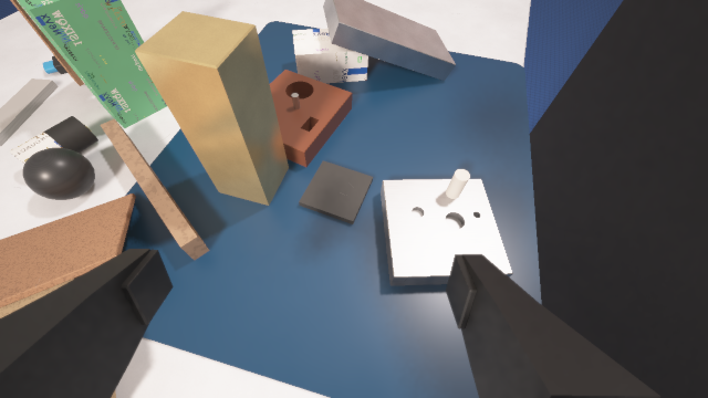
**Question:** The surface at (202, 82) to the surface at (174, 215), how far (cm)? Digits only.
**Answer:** 10.4

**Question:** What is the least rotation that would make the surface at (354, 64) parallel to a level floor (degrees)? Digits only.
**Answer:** 90

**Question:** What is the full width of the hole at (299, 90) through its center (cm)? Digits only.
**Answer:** 2.7

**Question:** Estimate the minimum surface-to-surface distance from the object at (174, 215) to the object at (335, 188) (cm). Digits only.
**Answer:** 7.3

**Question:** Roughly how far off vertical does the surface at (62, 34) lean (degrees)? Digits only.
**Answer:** 0

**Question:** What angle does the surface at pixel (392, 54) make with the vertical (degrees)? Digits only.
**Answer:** 0

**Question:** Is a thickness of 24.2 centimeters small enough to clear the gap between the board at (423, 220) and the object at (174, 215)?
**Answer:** No

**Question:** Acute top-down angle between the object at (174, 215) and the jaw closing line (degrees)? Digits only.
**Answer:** 47

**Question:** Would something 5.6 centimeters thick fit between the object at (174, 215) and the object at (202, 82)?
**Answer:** No

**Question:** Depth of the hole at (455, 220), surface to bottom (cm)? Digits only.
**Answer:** 0.7

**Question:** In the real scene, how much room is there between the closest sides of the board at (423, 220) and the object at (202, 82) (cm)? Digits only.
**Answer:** 8.2

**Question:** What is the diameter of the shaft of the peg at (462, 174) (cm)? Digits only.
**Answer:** 1.1

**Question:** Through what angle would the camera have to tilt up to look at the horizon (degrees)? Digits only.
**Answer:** 57

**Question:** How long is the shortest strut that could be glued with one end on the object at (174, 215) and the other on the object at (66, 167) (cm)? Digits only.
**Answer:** 2.1

